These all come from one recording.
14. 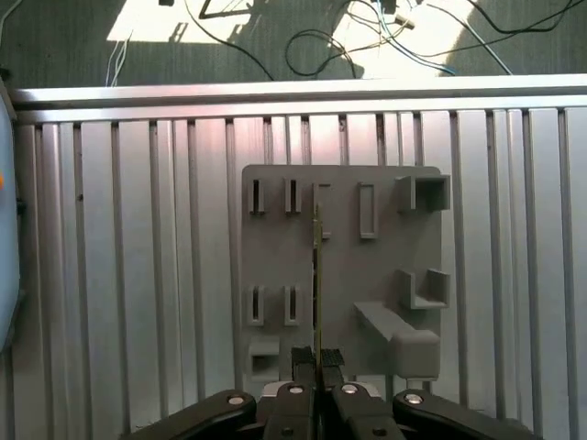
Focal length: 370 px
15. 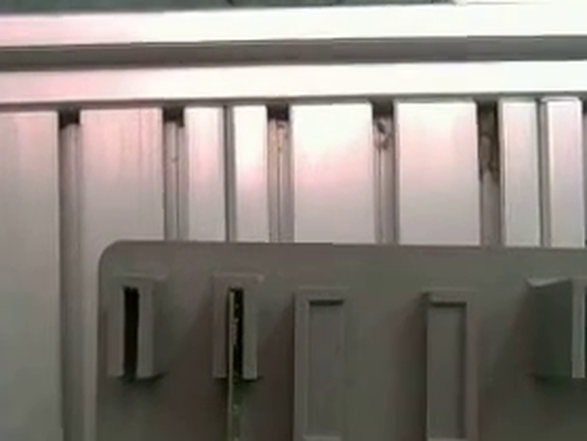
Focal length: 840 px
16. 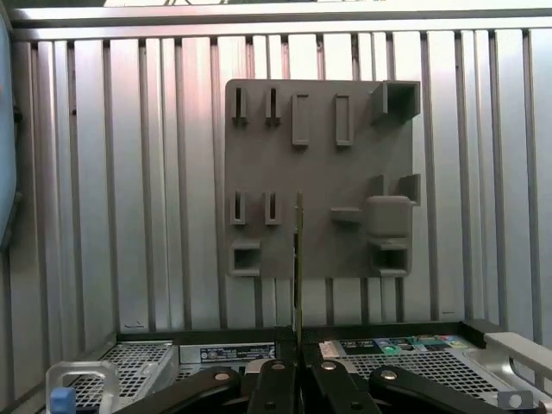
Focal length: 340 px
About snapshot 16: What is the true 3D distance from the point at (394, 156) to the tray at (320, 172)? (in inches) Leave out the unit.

3.3

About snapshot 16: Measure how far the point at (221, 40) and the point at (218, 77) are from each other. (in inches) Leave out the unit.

1.6

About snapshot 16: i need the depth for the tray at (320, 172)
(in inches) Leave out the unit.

14.7

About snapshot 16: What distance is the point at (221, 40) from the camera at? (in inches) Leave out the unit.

14.9

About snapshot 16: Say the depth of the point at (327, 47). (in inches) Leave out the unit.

15.0

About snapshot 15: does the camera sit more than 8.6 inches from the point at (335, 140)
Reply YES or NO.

YES

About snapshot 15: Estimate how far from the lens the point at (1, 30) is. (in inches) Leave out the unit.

12.8

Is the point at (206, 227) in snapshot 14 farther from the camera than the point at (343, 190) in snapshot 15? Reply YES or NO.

YES

